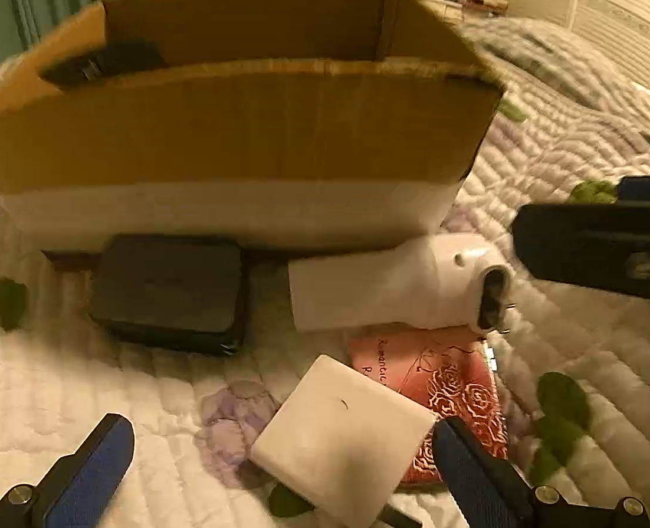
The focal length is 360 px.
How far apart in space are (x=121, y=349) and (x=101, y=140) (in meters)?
0.092

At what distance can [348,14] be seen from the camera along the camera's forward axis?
0.231 m

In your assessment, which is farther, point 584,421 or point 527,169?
point 527,169

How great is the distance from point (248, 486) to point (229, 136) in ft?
0.407

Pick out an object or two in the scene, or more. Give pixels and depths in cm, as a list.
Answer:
- white square adapter (344, 442): 10.9 cm
- red rose-patterned booklet (462, 389): 14.3 cm
- cardboard box (232, 128): 11.1 cm
- black square box (173, 291): 13.5 cm

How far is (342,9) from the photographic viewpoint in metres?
0.228

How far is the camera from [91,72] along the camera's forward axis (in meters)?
0.086

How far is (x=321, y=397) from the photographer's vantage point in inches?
4.73

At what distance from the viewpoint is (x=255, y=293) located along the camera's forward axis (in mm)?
173

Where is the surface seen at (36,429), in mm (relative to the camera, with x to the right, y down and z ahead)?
(-114, 63, 99)

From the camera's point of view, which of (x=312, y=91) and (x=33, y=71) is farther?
(x=33, y=71)

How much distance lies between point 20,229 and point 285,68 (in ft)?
0.481

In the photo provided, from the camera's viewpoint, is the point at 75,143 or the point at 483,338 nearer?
the point at 75,143

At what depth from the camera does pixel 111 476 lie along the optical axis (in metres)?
0.078

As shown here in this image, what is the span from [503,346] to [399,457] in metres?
0.084

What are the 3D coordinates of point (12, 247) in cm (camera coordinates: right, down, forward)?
(-18.8, -1.8, 16.1)

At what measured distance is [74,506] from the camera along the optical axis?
2.20 inches

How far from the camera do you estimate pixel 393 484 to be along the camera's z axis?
0.100m
